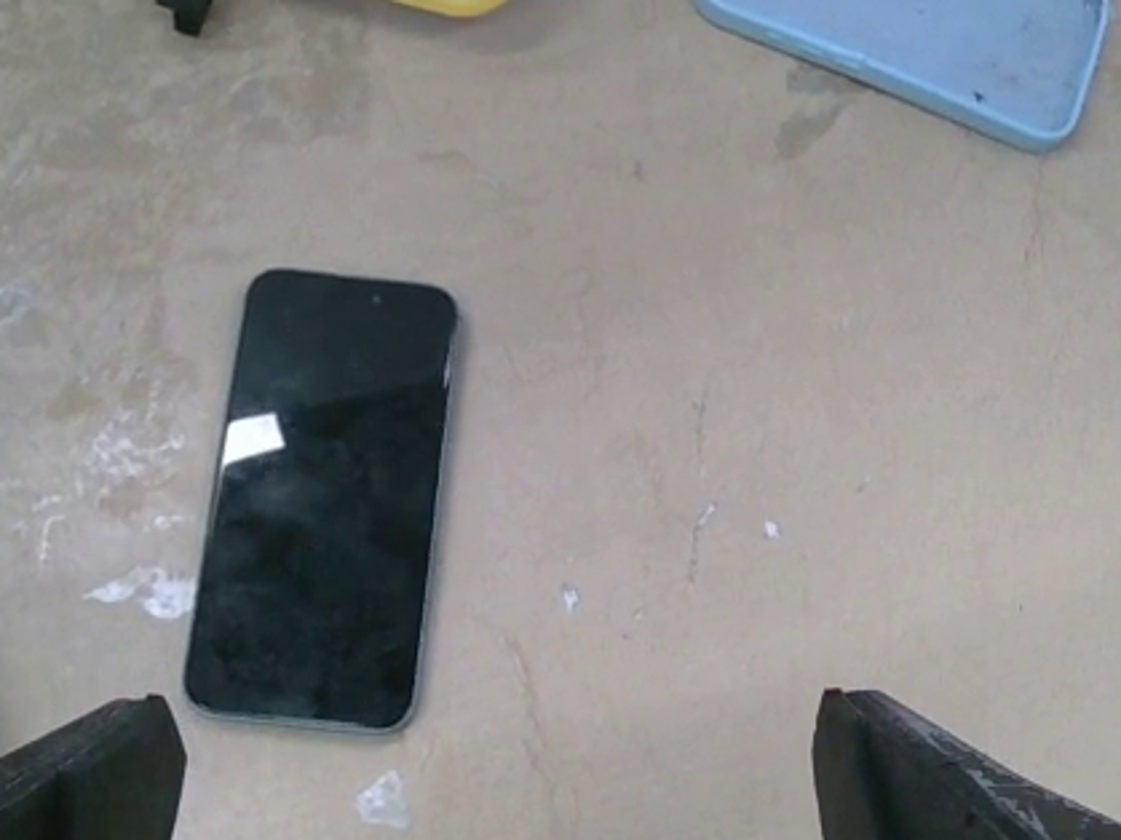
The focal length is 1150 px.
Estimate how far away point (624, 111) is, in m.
0.41
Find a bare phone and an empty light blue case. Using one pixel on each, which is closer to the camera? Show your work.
Bare phone: at (322, 501), depth ~ 35.9 cm
Empty light blue case: at (902, 1), depth ~ 43.3 cm
Depths: 35.9 < 43.3
Answer: bare phone
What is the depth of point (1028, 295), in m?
0.41
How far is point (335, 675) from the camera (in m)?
0.35
